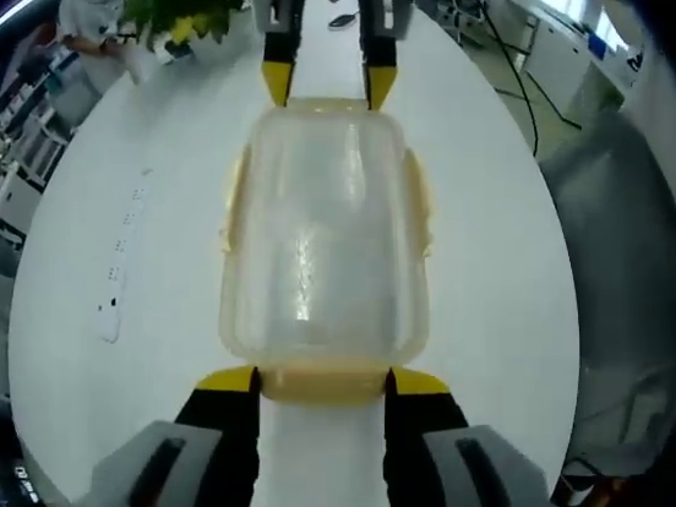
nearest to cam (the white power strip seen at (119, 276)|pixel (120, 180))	white power strip seen at (119, 276)
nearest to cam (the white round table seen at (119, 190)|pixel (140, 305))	pixel (140, 305)
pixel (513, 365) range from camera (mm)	193
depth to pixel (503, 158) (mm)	280
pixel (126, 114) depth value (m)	0.41
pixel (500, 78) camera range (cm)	161
